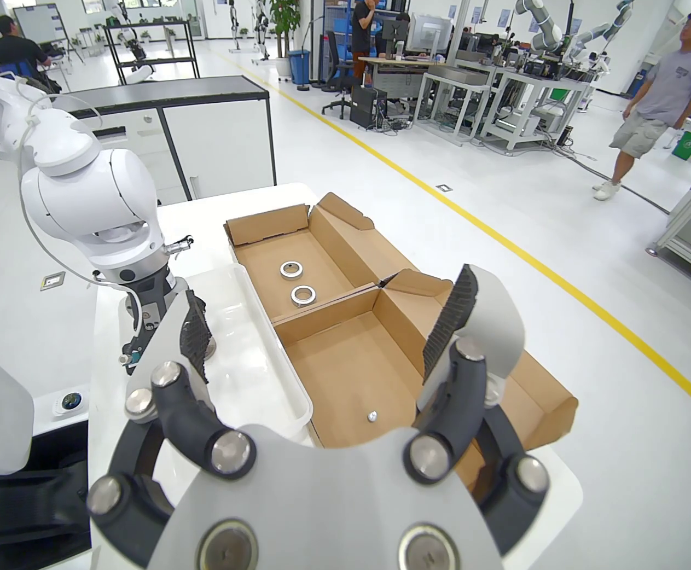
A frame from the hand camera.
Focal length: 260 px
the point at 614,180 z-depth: 8.3 feet.
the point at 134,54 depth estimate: 10.6 feet.
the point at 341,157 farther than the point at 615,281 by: 3.2 feet.
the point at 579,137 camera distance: 12.8 feet.
